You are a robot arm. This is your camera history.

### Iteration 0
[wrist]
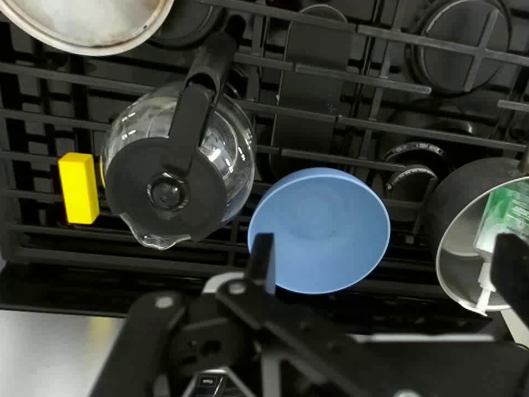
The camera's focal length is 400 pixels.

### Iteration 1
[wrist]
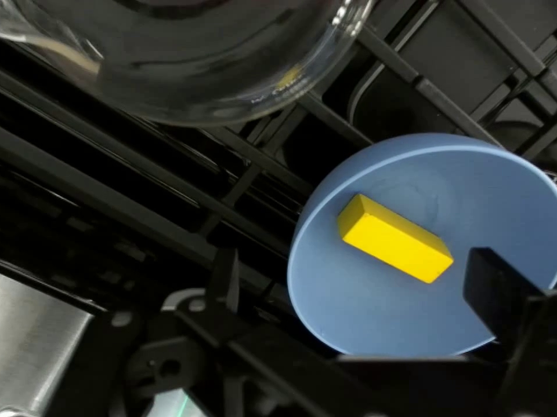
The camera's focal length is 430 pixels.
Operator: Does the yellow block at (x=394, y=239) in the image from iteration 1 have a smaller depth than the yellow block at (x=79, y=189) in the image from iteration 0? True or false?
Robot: true
